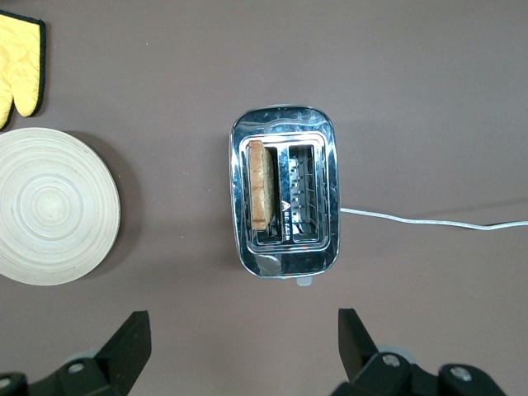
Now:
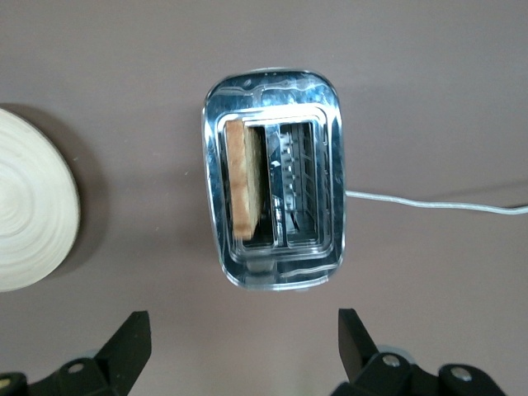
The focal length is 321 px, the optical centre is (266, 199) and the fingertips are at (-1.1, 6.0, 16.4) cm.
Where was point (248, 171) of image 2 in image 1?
[264, 179]
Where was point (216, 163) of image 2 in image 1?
[239, 174]
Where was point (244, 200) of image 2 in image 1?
[261, 198]
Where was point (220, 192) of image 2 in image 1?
[241, 196]
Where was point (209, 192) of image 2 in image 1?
[233, 196]
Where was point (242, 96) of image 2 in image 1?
[261, 124]
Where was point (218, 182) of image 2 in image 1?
[240, 188]
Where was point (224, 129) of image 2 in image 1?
[247, 147]
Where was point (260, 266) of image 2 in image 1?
[271, 257]
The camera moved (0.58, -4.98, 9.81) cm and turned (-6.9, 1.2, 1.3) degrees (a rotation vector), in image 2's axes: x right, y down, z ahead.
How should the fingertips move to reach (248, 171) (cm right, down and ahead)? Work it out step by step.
In image 1: (264, 179)
Lens distortion: small
Without the rotation = (264, 179) rotated by (6.9, -1.2, -1.3) degrees = (256, 140)
Shift in y = 140 - 171 = -31 px
Pixels from centre = 140 - 199 = -59 px
Depth = (focal length * move down - pixels from centre * move ahead) / shift = (321 * (-4.98) - (-59) * 9.81) / (-31) = (-1598.58 - (-578.79)) / (-31) = -1019.79 / (-31) = 32.9 cm
Right of the camera = (x - centre x) * depth / focal length = (248 - 266) * 32.9 / 321 = -1.8 cm
Down from the camera = (y - centre y) * depth / focal length = (171 - 199) * 32.9 / 321 = -2.9 cm
Offset = (right, down, depth) - fingertips = (-1.8, -2.9, 32.9) - (-1.1, 6.0, 16.4) = (-0.7, -8.9, 16.5) cm
Would closing now pinch that exact spot? no
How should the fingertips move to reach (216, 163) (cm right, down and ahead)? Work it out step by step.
In image 1: (239, 174)
Lens distortion: small
Without the rotation = (239, 174) rotated by (6.9, -1.2, -1.3) degrees = (231, 135)
Shift in y = 135 - 163 = -28 px
Pixels from centre = 135 - 199 = -64 px
Depth = (focal length * move down - pixels from centre * move ahead) / shift = (321 * (-4.98) - (-64) * 9.81) / (-28) = (-1598.58 - (-627.84)) / (-28) = -970.74 / (-28) = 34.7 cm
Right of the camera = (x - centre x) * depth / focal length = (216 - 266) * 34.7 / 321 = -5.4 cm
Down from the camera = (y - centre y) * depth / focal length = (163 - 199) * 34.7 / 321 = -3.9 cm
Offset = (right, down, depth) - fingertips = (-5.4, -3.9, 34.7) - (-1.1, 6.0, 16.4) = (-4.3, -9.9, 18.3) cm
Would closing now pinch that exact spot? no
